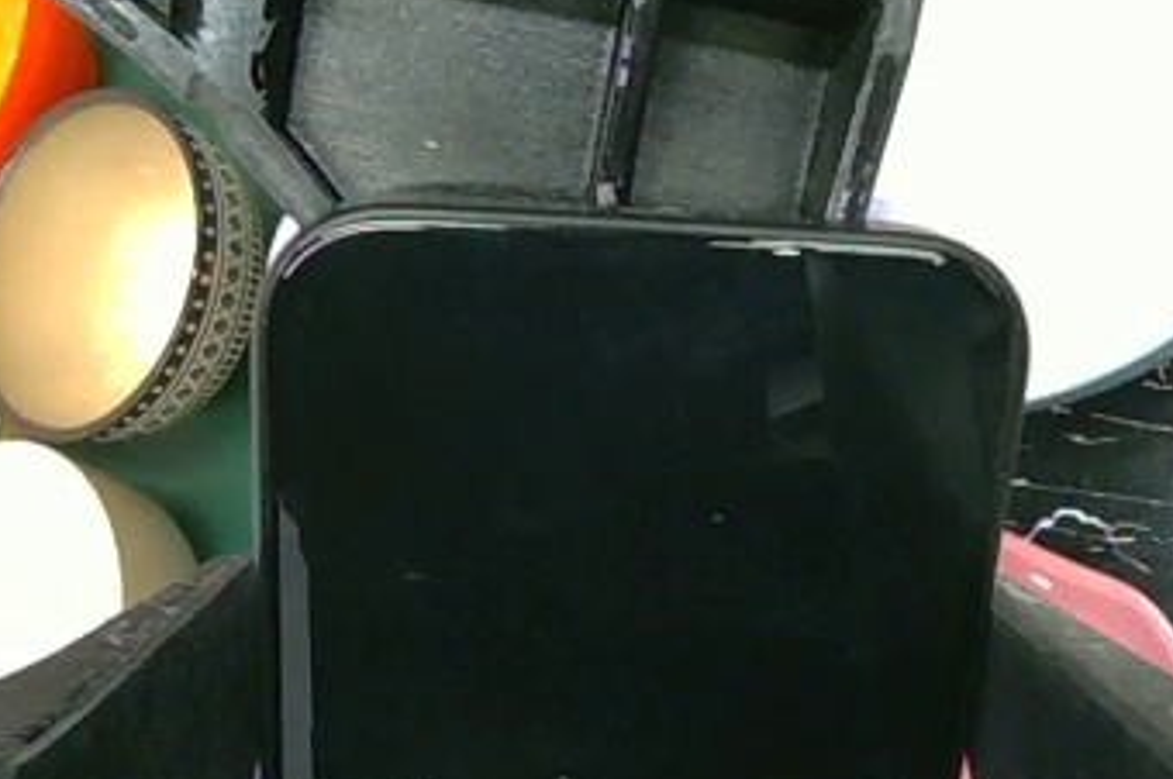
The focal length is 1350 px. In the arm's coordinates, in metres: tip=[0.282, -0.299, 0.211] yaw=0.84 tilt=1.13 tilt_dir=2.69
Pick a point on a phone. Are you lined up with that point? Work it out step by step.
Phone: at (629, 522)
Spot straight below the gripper: (622, 603)
Gap right in the image ≈ 0.015 m
Gap up in the image ≈ 0.006 m
Image right, in the arm's axes = (cos(yaw), sin(yaw)) = (cos(0.84), sin(0.84)) = (0.667, 0.745)
Image up, in the arm's axes = (-sin(yaw), cos(yaw)) = (-0.745, 0.667)
Move = gap right · image right + gap up · image up = 0.015 · (0.667, 0.745) + 0.006 · (-0.745, 0.667) = (0.006, 0.015) m
Goal = tip + move = (0.282, -0.299) + (0.006, 0.015) = (0.288, -0.284) m
Distance to move = √(0.006² + 0.015²) = 0.016 m
Lined up (within 0.02 m)? 0.016 < 0.02, so yes
